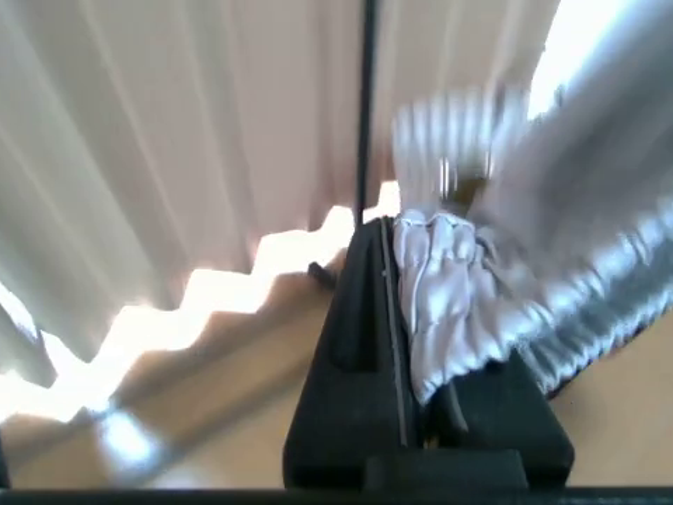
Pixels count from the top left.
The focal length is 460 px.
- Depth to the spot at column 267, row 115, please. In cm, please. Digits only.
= 88.7
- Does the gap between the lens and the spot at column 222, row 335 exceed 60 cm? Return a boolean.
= True
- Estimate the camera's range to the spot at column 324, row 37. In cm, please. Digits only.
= 84.0
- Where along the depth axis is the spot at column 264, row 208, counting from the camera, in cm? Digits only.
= 103.7
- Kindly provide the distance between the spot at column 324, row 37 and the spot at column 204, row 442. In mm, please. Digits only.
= 801
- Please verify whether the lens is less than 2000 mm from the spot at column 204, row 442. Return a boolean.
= True
